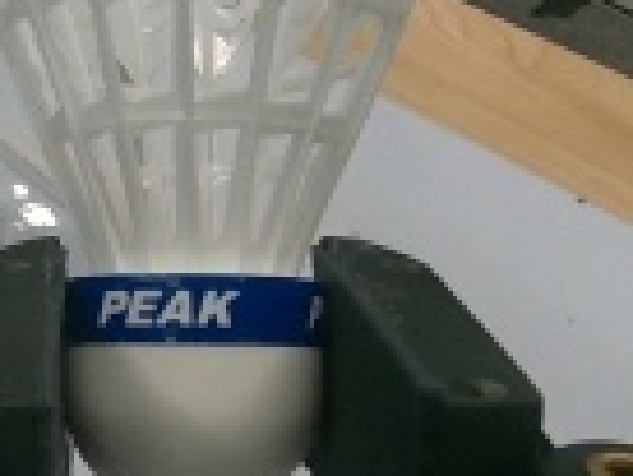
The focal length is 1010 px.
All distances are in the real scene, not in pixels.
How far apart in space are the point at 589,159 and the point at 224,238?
13.80 inches

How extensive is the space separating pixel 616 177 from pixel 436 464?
36.5 cm

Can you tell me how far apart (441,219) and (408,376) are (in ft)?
0.955

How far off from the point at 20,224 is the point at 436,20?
226 mm

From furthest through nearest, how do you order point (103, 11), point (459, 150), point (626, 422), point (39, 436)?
point (459, 150)
point (626, 422)
point (103, 11)
point (39, 436)

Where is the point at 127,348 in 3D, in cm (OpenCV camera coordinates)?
(-1.8, 1.1, 9.6)

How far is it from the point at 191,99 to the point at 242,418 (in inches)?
1.23

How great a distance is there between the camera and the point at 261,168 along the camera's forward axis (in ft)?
0.337

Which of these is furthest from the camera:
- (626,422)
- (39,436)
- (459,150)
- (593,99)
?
(593,99)

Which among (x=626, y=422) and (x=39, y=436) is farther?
(x=626, y=422)

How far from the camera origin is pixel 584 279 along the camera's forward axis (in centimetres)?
35.9

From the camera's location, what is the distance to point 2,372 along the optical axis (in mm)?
78

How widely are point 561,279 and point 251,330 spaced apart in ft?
0.899

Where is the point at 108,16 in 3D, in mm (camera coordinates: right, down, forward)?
(-20, -21, 97)

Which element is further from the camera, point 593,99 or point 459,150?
point 593,99

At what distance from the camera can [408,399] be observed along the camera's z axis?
0.270 feet

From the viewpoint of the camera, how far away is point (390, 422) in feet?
0.281

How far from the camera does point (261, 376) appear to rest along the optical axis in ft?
0.321

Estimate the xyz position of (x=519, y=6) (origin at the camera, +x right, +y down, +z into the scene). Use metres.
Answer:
(0.307, -0.357, 1.716)

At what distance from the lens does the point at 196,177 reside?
10.1 centimetres

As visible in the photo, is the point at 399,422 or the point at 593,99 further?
the point at 593,99

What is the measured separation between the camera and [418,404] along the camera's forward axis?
0.080 m

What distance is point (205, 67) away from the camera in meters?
0.099
